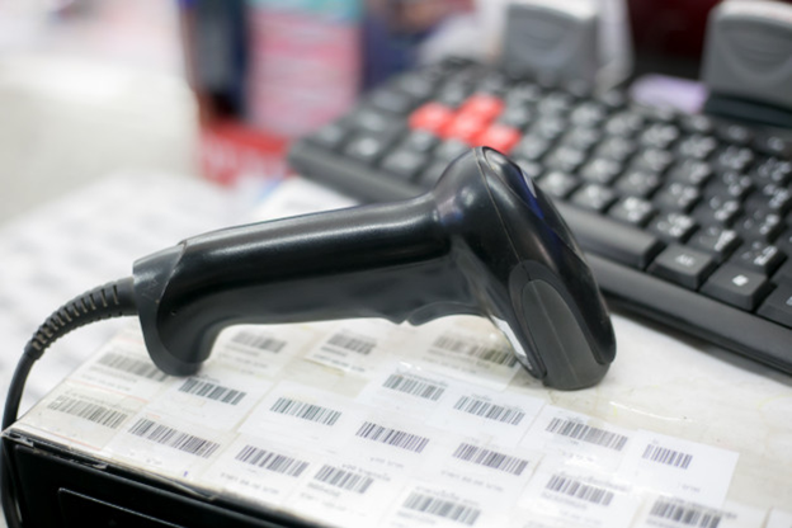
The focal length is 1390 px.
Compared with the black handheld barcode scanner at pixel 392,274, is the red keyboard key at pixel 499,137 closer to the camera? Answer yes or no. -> No.
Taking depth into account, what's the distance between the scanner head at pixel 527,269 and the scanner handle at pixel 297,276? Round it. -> 8 cm.
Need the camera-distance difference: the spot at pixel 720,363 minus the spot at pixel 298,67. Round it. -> -29 cm.
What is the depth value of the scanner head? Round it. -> 45 cm.
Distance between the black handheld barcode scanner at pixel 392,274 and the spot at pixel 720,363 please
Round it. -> 12 cm.
